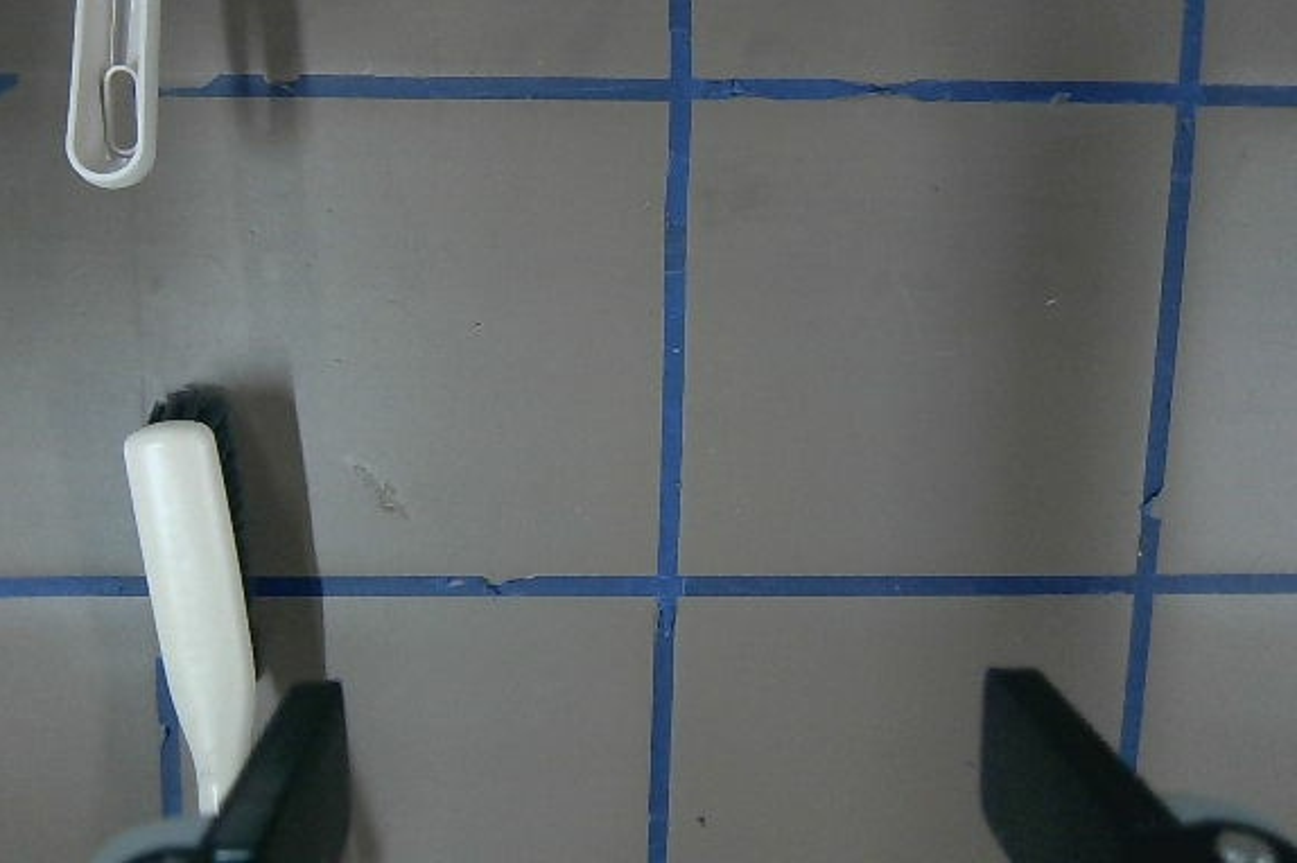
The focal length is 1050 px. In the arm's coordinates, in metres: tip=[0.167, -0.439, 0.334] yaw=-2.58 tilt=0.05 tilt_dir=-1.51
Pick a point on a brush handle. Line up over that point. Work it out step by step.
Brush handle: pixel (175, 473)
Going straight down, the gripper lands at: (590, 392)
Offset right in the image ≈ -0.180 m
Offset up in the image ≈ -0.024 m
Image right, in the arm's axes = (cos(yaw), sin(yaw)) = (cos(-2.58), sin(-2.58)) = (-0.846, -0.533)
Image up, in the arm's axes = (-sin(yaw), cos(yaw)) = (0.533, -0.846)
Move = offset right × image right + offset up × image up = -0.180 × (-0.846, -0.533) + (-0.024) × (0.533, -0.846) = (0.139, 0.116) m
Goal = tip + move = (0.167, -0.439) + (0.139, 0.116) = (0.306, -0.323) m
Length of the move = √(0.139² + 0.116²) = 0.181 m
Lined up to begin with (within 0.02 m)? 0.181 ≥ 0.02, so no
